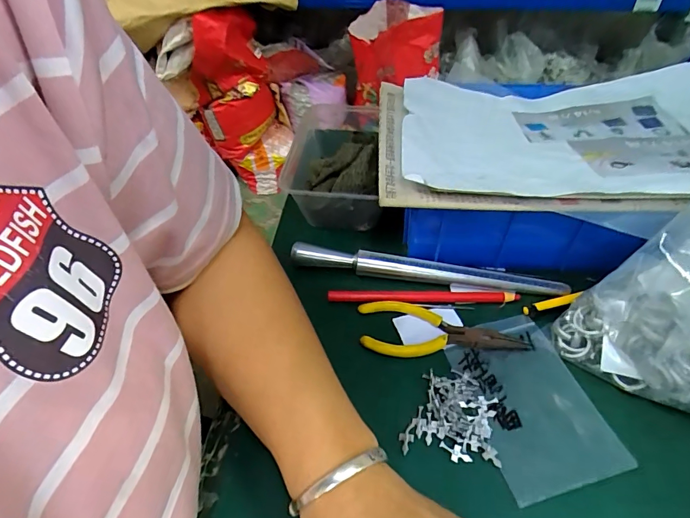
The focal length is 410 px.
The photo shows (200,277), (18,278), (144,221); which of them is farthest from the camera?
(200,277)

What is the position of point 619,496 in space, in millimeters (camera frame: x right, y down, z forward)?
(168, 145, 250)

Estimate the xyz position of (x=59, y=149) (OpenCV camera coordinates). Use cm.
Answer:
(-10.3, -3.9, 14.7)

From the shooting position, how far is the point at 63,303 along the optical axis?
152mm

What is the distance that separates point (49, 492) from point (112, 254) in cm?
9.0

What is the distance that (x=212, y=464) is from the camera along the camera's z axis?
10.75 inches

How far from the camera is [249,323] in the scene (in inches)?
9.73

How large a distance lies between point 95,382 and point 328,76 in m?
1.905

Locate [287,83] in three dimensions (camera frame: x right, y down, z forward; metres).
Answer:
(-0.267, -0.820, 1.904)

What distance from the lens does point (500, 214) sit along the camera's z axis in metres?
0.326

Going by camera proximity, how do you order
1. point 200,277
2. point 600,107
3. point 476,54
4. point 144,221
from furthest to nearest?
point 476,54, point 600,107, point 200,277, point 144,221

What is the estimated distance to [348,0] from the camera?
2.181 meters

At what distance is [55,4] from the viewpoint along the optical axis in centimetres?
14.4

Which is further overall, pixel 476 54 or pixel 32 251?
pixel 476 54

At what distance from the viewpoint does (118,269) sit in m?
0.179

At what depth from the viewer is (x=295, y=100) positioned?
6.217 ft

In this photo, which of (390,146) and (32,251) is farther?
(390,146)

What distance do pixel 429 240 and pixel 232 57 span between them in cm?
166.8

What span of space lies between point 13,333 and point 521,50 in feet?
6.359

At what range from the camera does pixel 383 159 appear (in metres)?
0.339

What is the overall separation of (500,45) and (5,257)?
189.4cm

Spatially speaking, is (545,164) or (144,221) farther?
(545,164)

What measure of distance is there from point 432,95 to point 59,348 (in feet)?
1.300
